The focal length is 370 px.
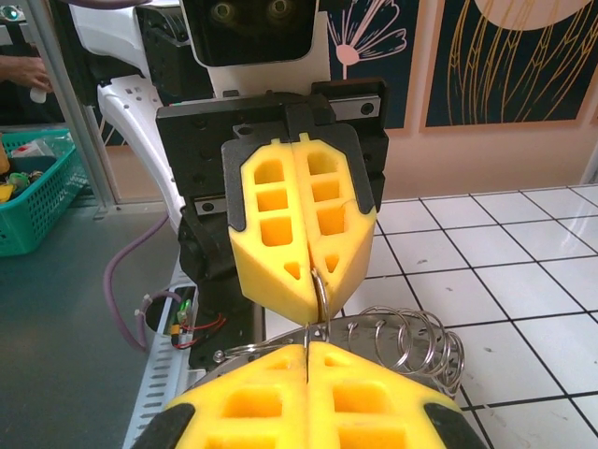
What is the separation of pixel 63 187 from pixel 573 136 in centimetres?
100.0

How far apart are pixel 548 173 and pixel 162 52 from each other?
82.0cm

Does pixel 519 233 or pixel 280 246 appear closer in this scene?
pixel 280 246

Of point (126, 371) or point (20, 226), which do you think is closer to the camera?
point (126, 371)

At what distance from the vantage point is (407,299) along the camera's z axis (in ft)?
1.582

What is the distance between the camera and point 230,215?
0.407ft

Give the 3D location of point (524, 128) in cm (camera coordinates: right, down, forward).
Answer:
(44.7, -19.7, 72.4)

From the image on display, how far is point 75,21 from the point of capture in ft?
1.236

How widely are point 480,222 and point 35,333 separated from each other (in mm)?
675

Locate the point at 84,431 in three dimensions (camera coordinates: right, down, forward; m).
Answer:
(-0.206, 0.195, 0.352)

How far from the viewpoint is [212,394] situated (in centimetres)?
6.7

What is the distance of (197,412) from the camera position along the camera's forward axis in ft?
0.203

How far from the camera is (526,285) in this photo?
496 millimetres

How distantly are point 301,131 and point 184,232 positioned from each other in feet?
0.911

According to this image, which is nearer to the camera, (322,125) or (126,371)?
(322,125)

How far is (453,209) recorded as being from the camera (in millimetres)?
663

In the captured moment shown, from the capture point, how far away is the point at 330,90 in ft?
0.542
